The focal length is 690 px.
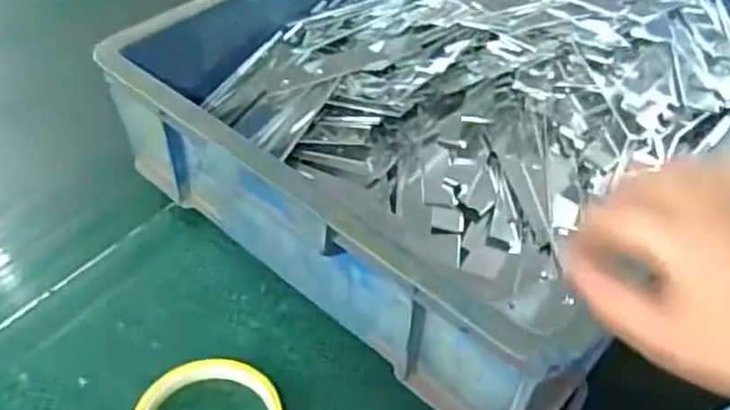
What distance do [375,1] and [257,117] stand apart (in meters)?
0.17

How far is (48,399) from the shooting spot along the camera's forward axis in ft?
1.51

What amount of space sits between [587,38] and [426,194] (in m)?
0.22

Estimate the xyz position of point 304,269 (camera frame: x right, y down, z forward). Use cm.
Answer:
(-4.4, 4.6, 50.3)

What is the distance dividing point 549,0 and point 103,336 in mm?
507

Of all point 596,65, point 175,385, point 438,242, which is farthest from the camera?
point 596,65

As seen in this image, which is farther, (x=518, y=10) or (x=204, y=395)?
(x=518, y=10)

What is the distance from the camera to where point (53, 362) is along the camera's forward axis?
48.4 cm

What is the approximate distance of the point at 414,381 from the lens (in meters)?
0.46

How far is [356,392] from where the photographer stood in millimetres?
466

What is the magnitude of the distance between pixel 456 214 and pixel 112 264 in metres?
0.28

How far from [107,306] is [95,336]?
0.091ft

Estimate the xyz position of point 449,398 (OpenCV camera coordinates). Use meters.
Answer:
(0.053, 0.122, 0.447)

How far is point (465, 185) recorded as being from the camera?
1.946ft

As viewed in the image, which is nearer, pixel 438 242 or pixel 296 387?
pixel 296 387

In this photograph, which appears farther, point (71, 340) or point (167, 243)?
point (167, 243)

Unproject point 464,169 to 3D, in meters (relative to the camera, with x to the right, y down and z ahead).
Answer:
(0.086, -0.032, 0.604)

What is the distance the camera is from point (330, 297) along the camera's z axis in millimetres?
489

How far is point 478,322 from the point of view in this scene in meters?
0.36

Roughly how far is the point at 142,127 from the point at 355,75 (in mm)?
196

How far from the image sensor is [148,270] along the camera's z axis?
1.802 ft

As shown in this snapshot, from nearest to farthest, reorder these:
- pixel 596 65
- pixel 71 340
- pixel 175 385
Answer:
pixel 175 385
pixel 71 340
pixel 596 65

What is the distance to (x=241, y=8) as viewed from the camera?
621 millimetres
